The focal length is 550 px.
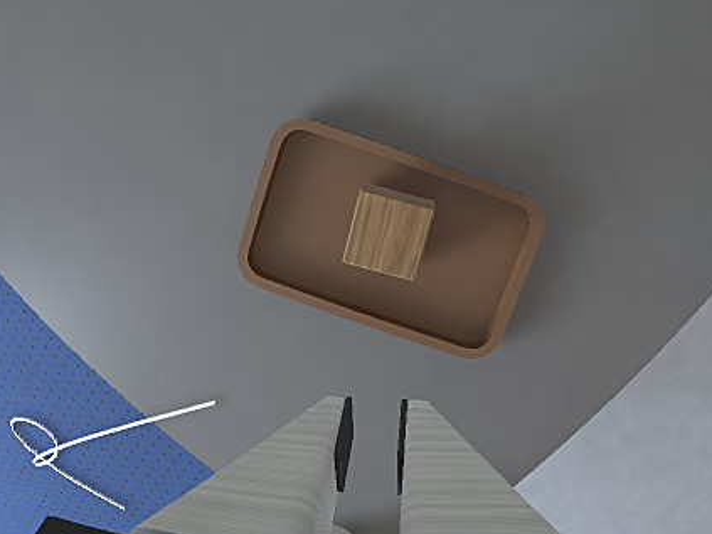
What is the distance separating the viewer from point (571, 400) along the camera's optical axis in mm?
396

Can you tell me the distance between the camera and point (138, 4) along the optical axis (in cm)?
36.6

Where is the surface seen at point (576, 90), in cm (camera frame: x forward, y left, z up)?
(34.6, -15.2, 12.2)

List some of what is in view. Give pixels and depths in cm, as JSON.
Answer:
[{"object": "block", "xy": [389, 231], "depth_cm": 33.2}, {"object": "tray", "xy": [456, 261], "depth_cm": 37.9}]

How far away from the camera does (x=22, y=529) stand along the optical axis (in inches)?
19.89

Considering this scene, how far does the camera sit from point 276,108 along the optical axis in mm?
372

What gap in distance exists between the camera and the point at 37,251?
42.1 centimetres

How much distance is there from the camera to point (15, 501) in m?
0.49

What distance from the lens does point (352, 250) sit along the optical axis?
0.34 metres

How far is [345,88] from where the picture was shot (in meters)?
0.36
